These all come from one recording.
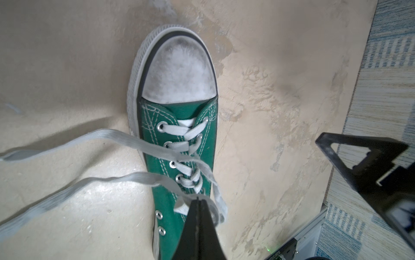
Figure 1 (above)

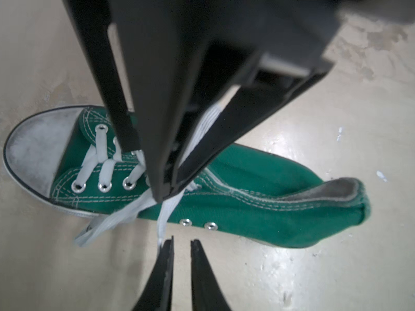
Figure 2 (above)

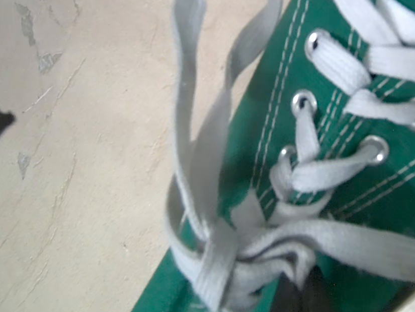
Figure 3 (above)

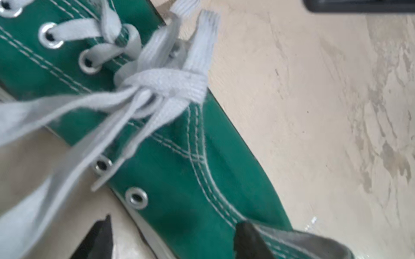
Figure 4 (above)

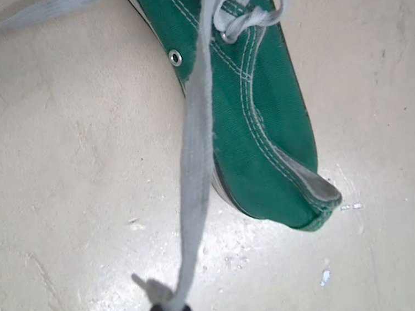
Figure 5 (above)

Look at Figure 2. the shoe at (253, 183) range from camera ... 134 mm
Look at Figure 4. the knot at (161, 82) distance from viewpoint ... 88 mm
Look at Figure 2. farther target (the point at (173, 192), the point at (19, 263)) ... The point at (19, 263)
